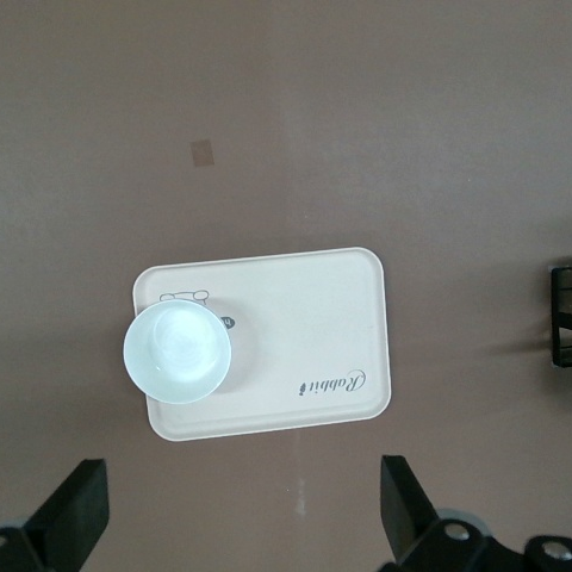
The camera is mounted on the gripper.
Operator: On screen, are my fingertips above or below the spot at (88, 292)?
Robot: Below
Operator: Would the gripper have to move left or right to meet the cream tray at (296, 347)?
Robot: right
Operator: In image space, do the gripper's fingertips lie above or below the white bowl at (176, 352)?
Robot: Below
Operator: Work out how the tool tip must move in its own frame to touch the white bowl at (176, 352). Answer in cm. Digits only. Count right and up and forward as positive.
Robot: -10.9, -4.6, 39.0
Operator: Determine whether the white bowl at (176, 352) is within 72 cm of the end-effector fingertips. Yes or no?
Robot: Yes
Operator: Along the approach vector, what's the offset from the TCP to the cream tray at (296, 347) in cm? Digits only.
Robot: 41.6
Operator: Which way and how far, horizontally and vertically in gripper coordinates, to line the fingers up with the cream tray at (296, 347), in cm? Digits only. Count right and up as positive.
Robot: 3.6, -4.5
